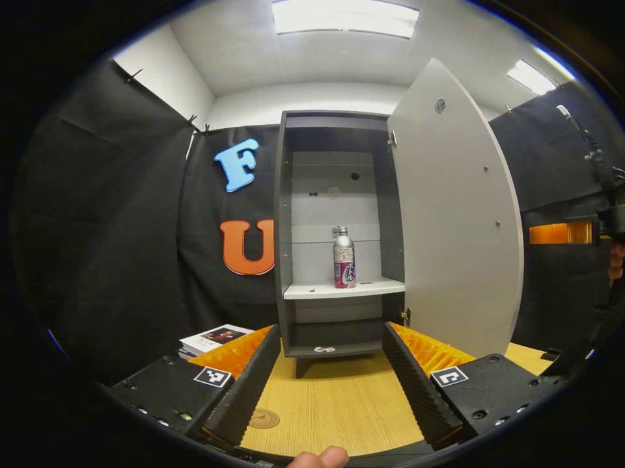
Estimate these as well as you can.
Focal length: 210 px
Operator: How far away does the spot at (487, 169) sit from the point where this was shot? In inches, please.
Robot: Roughly 8.6 in from the viewpoint.
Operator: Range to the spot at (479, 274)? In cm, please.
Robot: It's roughly 24.6 cm from the lens.
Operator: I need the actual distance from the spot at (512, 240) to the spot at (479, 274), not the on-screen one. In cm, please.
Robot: 9.0 cm
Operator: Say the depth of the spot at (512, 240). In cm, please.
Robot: About 18.3 cm from the camera.
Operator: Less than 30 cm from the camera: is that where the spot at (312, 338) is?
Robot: no
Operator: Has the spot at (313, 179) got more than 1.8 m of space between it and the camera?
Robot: no
